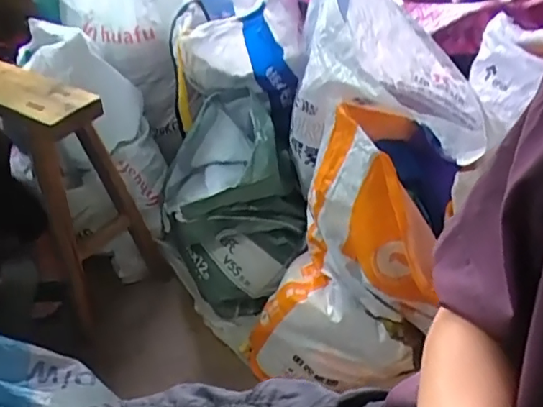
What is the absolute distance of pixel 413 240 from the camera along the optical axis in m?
0.975

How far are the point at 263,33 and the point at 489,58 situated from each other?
49.1 centimetres

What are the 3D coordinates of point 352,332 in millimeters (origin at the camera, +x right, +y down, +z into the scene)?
(159, 253, 1121)

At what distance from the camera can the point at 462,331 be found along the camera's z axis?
1.185ft

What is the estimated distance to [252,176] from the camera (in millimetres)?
1265

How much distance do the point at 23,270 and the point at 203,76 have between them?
0.758 m

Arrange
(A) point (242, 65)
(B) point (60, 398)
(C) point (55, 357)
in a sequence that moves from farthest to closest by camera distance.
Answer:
(A) point (242, 65), (C) point (55, 357), (B) point (60, 398)

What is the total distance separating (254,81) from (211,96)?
0.128 metres

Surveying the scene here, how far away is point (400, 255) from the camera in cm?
103.3

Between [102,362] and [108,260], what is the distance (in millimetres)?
277

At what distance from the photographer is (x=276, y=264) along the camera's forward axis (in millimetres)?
1390

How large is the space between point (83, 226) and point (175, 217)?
0.287 meters

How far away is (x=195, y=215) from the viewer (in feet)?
4.283

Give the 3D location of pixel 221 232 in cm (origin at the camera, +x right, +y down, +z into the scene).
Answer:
(-12.6, 7.3, 140.6)

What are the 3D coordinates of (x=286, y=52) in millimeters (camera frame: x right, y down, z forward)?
(36, -365, 1377)

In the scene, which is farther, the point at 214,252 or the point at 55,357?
the point at 214,252

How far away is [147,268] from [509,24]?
1085 millimetres

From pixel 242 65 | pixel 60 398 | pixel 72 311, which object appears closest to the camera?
pixel 60 398

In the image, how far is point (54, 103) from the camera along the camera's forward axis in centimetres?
122.5

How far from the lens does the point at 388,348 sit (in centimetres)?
110.3

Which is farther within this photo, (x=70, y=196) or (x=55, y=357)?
(x=70, y=196)

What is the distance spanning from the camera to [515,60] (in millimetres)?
1167

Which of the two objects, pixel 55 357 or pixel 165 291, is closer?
pixel 55 357
